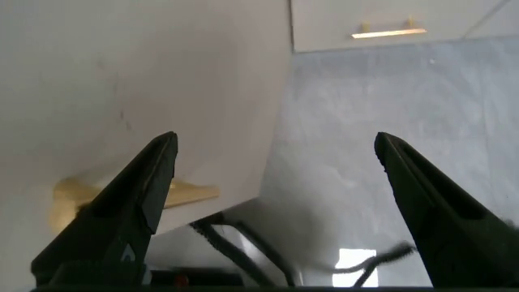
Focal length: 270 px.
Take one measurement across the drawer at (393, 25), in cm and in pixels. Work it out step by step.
Real size ~ 44.1 cm
Edge pixels: (293, 25), (472, 25)
Apparent size = 472 - 293 = 179 px
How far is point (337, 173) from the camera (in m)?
0.755
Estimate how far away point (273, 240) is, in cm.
77.1
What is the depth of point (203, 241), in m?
0.539
